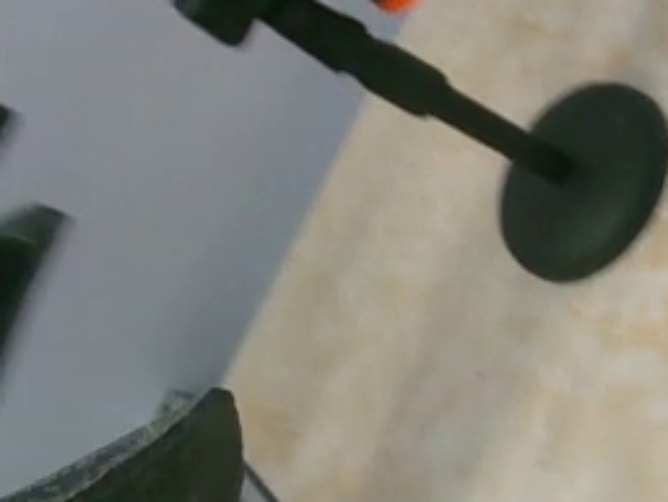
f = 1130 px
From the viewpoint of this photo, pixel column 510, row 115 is 0.657 meters away.
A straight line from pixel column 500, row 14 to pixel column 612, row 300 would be 0.241 meters long.
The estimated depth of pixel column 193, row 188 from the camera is 0.824 meters.
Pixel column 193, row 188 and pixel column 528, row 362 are 0.333 meters apart.
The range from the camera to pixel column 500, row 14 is 0.703 meters.
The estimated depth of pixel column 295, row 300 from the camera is 0.779 meters.
